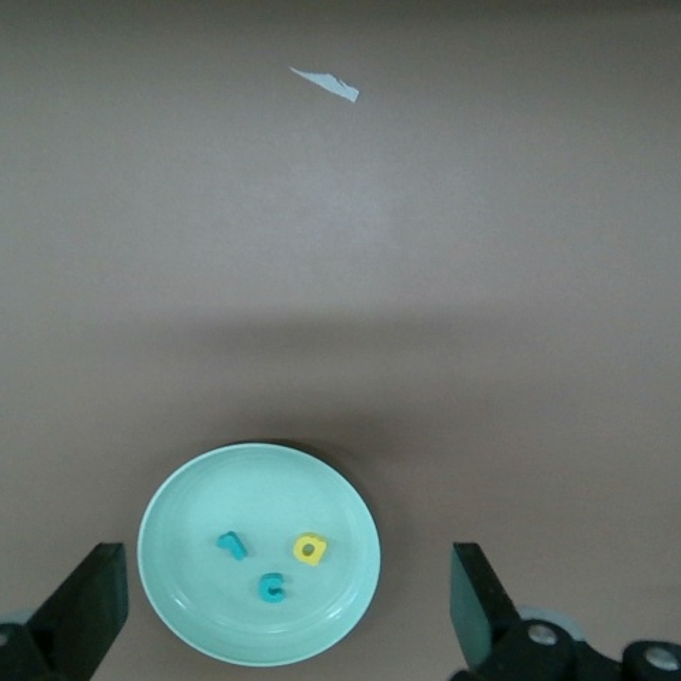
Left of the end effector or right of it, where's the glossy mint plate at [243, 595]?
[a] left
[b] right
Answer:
[a]
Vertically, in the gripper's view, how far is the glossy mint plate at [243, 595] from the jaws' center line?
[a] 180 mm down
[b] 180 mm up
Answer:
[a]
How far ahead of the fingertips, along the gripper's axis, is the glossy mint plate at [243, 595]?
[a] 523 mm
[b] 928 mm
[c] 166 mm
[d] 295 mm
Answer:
[d]
